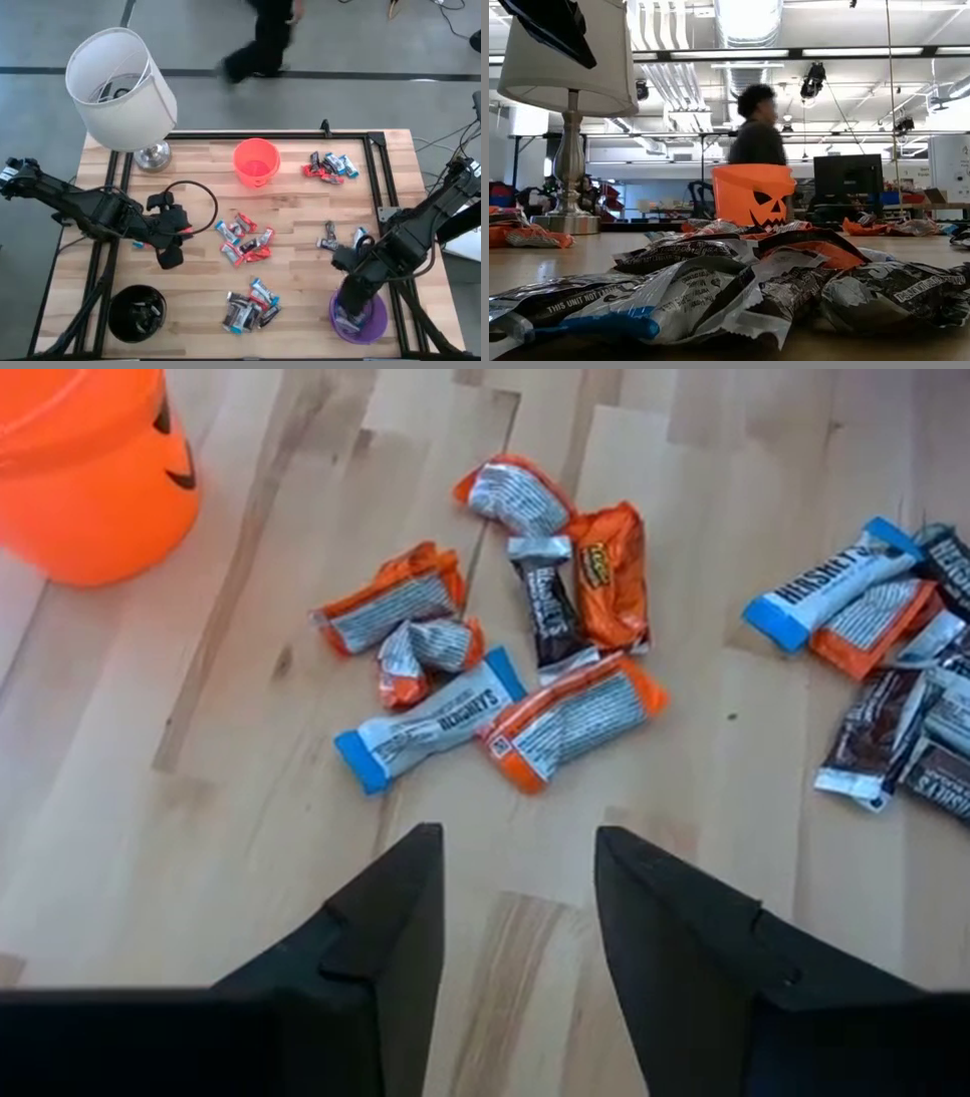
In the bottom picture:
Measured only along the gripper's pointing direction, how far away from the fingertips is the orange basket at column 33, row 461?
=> About 179 millimeters.
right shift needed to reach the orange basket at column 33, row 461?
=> No.
